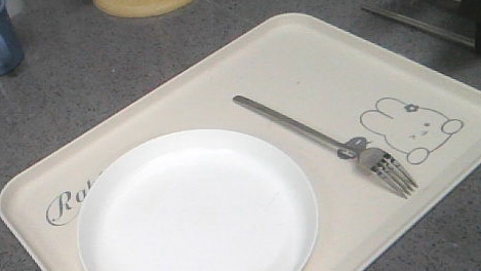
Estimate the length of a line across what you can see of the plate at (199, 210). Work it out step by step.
Physical size ≈ 18.2 cm
Opposite edges: (78, 227), (317, 227)
Size in the image = 317 - 78 = 239 px
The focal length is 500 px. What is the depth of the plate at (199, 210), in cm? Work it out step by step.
Distance from the camera = focal length × physical size / size in the image = 500 × 18.2 / 239 = 38.1 cm
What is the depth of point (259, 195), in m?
0.405
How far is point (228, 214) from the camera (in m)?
0.400
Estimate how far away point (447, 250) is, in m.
0.356
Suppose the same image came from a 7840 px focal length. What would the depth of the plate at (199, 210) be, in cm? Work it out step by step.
Distance from the camera = focal length × physical size / size in the image = 7840 × 18.2 / 239 = 597.0 cm
